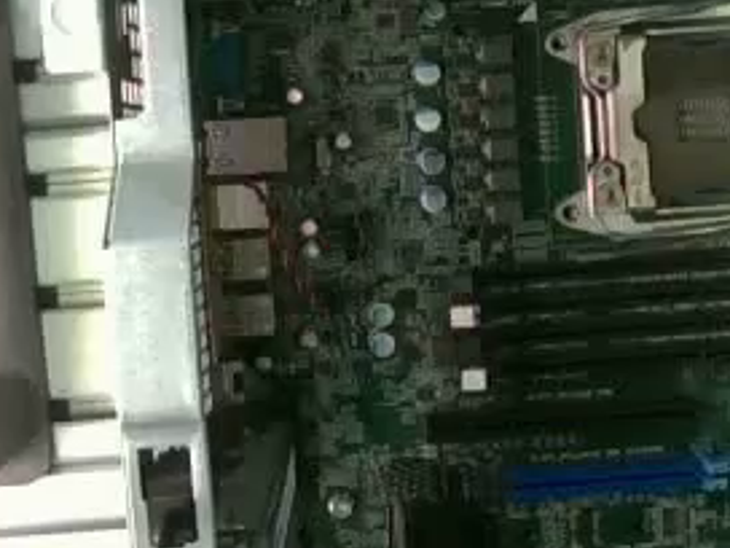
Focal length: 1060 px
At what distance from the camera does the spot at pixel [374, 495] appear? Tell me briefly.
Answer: From the lens, the spot at pixel [374, 495] is about 0.363 m away.
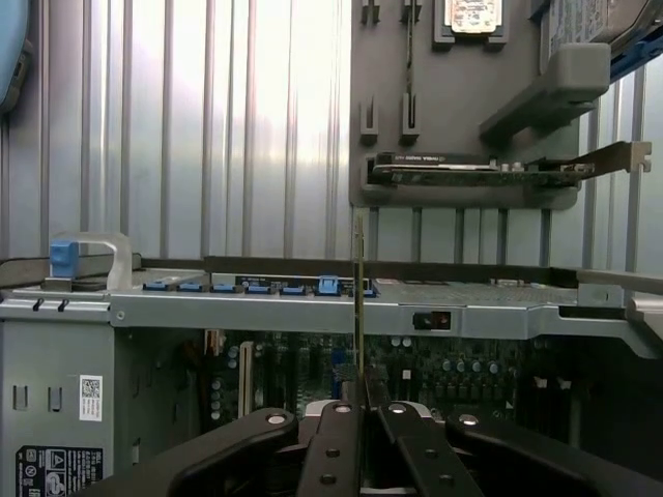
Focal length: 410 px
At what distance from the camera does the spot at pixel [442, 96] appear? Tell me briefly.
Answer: From the lens, the spot at pixel [442, 96] is about 0.368 m away.
